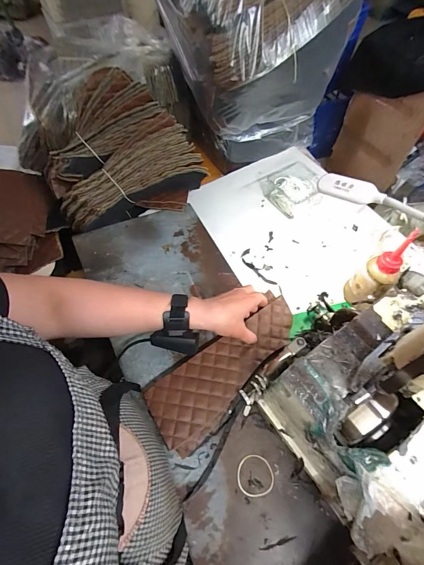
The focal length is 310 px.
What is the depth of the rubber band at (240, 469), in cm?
42.5
